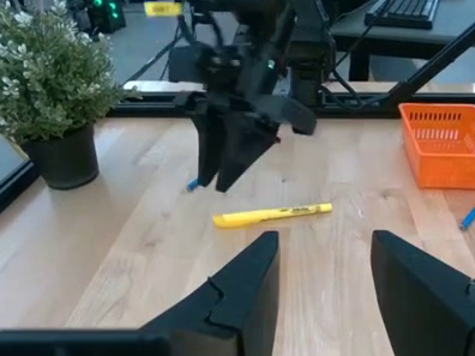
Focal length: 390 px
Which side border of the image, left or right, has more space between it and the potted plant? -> Right
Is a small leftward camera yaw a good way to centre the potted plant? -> Yes
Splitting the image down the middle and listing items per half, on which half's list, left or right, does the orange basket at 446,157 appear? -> Right
